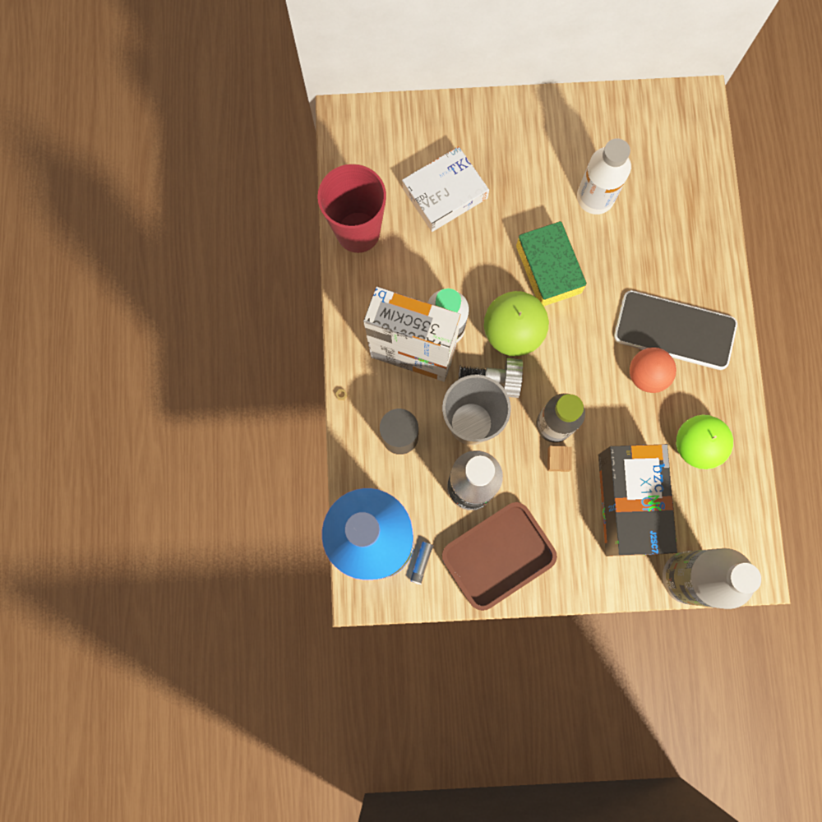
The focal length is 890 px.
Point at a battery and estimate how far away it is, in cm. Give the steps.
Pixel: (422, 563)
Endpoints: (415, 583), (428, 543)
Size in the image = √((428 - 415)² + (583 - 543)²) = 42 px
Physical size ≈ 5.0 cm
Distance = focal length × physical size / size in the image = 890 × 5.0 / 42 = 106.0 cm
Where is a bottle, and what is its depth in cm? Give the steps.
Pixel: (474, 480)
Endpoints: (452, 469), (497, 492)
Size in the image = √((497 - 452)² + (492 - 469)²) = 51 px
Physical size ≈ 5.4 cm
Distance = focal length × physical size / size in the image = 890 × 5.4 / 51 = 94.2 cm
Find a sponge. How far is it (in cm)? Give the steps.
Pixel: (551, 263)
Endpoints: (537, 228), (564, 299)
Size in the image = √((564 - 537)² + (299 - 228)²) = 76 px
Physical size ≈ 9.6 cm
Distance = focal length × physical size / size in the image = 890 × 9.6 / 76 = 112.4 cm
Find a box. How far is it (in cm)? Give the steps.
Pixel: (445, 188)
Endpoints: (415, 206), (475, 170)
Size in the image = √((475 - 415)² + (206 - 170)²) = 70 px
Physical size ≈ 9.1 cm
Distance = focal length × physical size / size in the image = 890 × 9.1 / 70 = 115.7 cm
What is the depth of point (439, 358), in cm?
101.3
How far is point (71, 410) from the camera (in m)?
1.738
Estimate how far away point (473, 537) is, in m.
1.081
